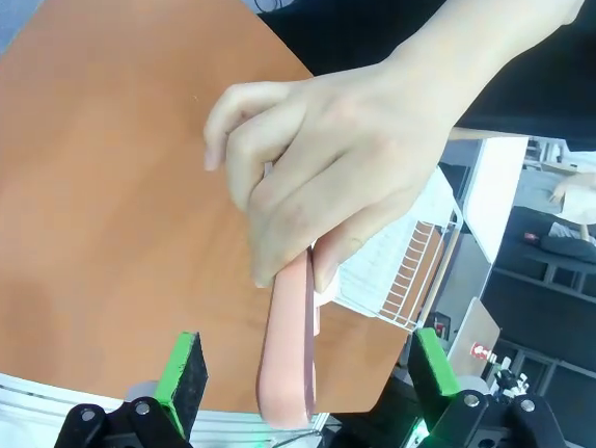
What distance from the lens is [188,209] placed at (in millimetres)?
506

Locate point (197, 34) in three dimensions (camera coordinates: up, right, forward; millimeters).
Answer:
(255, -135, 452)

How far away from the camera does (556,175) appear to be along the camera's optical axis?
173.4cm

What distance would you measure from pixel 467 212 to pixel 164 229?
0.97m

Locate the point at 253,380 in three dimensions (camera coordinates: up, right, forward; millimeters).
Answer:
(-296, -84, 667)

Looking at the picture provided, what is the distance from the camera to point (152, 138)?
44.6cm

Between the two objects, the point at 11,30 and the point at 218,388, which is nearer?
the point at 218,388

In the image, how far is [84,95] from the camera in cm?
37.2

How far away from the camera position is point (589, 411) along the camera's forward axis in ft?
9.61

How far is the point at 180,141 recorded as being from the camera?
47.5 cm

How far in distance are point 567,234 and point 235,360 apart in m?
2.56

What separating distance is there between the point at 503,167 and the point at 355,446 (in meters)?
2.02

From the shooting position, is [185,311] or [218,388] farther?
[218,388]

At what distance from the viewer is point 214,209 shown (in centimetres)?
53.7

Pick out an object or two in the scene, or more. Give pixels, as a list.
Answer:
- pink handle (289, 364)

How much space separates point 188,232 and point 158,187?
0.08 m

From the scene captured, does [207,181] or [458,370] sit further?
[458,370]

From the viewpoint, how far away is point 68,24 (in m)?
0.33
